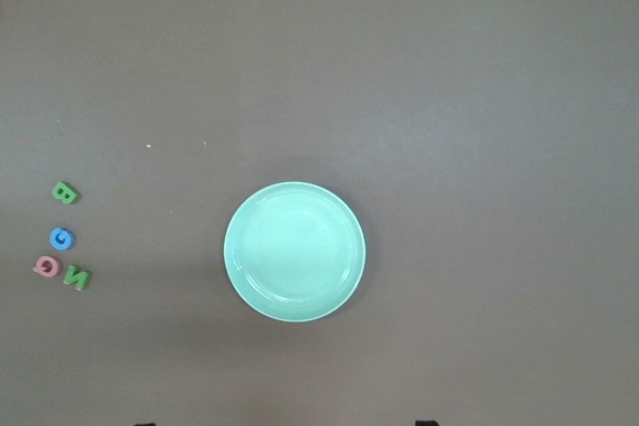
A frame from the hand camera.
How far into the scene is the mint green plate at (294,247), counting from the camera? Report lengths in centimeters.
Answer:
Approx. 62.9 centimeters.
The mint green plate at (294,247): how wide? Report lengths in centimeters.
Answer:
Approx. 19.7 centimeters.
